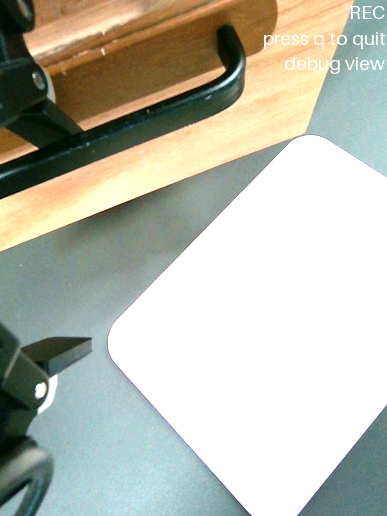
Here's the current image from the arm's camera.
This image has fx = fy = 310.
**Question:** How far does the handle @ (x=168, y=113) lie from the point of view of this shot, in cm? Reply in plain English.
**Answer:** The distance between the lens and the handle @ (x=168, y=113) is 11.8 centimeters.

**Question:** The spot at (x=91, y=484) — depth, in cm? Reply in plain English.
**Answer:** The distance from the camera to the spot at (x=91, y=484) is 33.7 centimeters.

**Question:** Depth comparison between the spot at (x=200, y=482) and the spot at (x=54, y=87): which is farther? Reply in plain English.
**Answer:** Of the spot at (x=200, y=482) and the spot at (x=54, y=87), the more distant from the viewpoint is the spot at (x=200, y=482).

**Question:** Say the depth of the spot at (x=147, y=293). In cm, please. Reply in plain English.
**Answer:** As far as I can tell, the spot at (x=147, y=293) is 38.4 centimeters from the camera.

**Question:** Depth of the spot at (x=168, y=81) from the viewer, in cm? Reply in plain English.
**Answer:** Measured from the camera, the spot at (x=168, y=81) is 15.7 centimeters away.

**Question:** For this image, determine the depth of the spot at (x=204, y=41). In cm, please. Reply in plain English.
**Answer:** The estimated depth of the spot at (x=204, y=41) from the camera is 14.2 centimeters.

